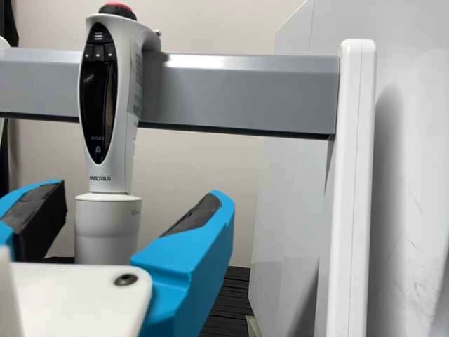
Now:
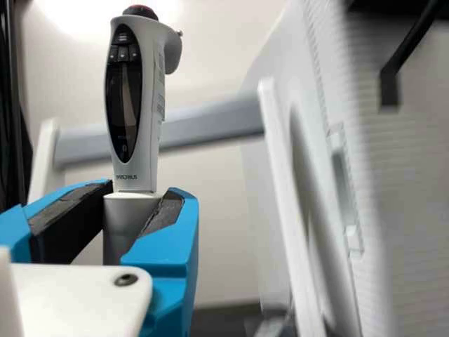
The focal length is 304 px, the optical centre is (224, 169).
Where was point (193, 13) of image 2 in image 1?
out of view
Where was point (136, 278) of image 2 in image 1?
on the gripper
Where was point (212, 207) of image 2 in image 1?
[215, 164]
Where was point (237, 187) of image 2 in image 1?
[247, 147]
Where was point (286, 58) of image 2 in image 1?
[386, 21]
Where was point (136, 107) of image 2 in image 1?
moved
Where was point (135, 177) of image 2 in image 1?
moved
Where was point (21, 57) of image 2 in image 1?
out of view
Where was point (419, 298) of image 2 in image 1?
out of view
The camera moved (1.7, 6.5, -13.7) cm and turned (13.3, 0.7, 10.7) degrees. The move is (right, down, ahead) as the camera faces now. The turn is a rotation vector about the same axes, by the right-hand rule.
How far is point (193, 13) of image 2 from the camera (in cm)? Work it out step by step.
Match in image 1: out of view, so can't triangulate
Estimated depth ≈ 108.6 cm
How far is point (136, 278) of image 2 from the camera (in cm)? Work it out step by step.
Match in image 1: it moves with the camera, so can't triangulate
Estimated depth ≈ 6.6 cm
